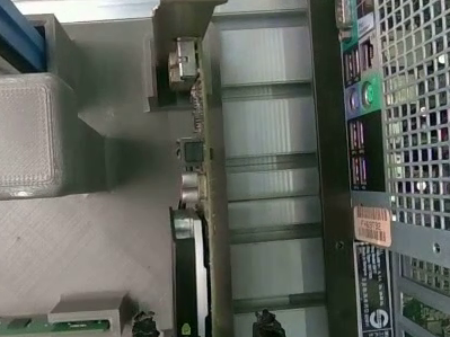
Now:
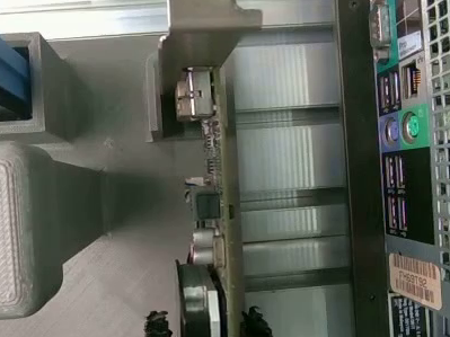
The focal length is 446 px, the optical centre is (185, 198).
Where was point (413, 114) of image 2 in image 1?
[369, 83]
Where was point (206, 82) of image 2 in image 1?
[192, 50]
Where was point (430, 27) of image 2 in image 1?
[379, 8]
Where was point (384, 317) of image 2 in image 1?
[350, 264]
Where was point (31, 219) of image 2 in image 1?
[61, 125]
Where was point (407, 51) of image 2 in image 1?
[364, 30]
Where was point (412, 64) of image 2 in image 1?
[367, 41]
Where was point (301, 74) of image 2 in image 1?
[279, 54]
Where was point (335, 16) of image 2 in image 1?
[307, 2]
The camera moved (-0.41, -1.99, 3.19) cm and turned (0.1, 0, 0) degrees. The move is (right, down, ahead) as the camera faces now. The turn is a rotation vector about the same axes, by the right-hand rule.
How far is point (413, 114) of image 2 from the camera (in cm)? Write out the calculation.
In image 1: (369, 83)
Lens distortion: small
Corrected for the turn = (369, 83) rotated by (-0.1, 0, 0) degrees = (369, 84)
Disparity in x = 369 - 413 = -44 px
Pixels from centre = 369 - 185 = 184 px
Depth = (focal length · move right - pixels from centre · move ahead) / disparity = (446 · (-0.41) - 184 · 3.19) / (-44) = (-182.86 - 586.96) / (-44) = -769.82 / (-44) = 17.5 cm
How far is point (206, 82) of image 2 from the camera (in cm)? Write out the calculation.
In image 1: (192, 50)
Lens distortion: small
Corrected for the turn = (192, 50) rotated by (-0.1, 0, 0) degrees = (192, 51)
Disparity in y = 51 - 82 = -31 px
Pixels from centre = 51 - 198 = -147 px
Depth = (focal length · move down - pixels from centre · move ahead) / disparity = (446 · (-1.99) - (-147) · 3.19) / (-31) = (-887.54 - (-468.93)) / (-31) = -418.61 / (-31) = 13.5 cm
